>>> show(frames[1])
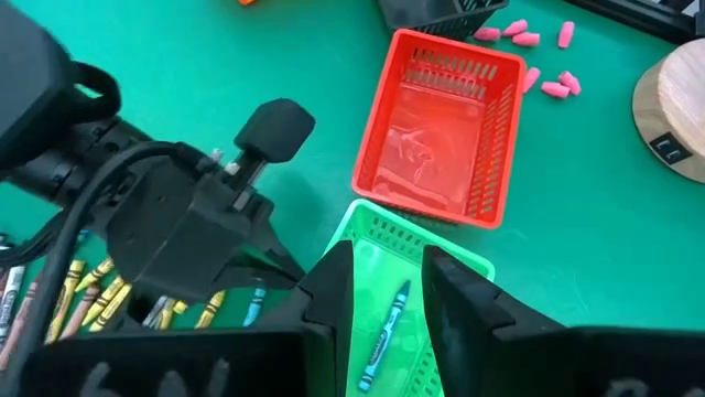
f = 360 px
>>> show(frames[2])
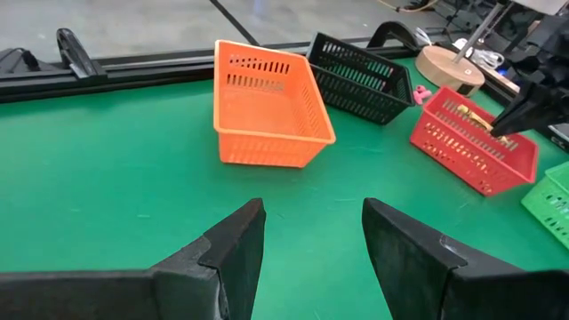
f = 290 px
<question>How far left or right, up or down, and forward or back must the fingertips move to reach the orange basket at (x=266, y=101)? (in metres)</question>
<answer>About 0.038 m left, 0.001 m up and 0.284 m forward.</answer>
